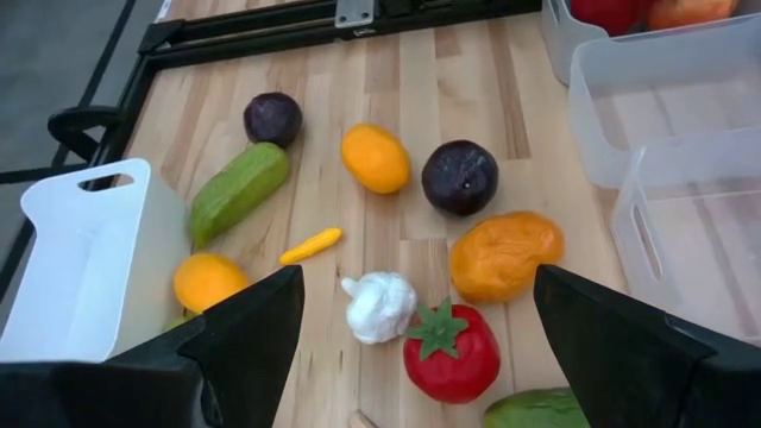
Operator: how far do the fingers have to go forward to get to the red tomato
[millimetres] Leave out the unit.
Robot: 110
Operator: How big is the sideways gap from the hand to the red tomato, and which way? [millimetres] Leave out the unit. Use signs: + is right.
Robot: +34
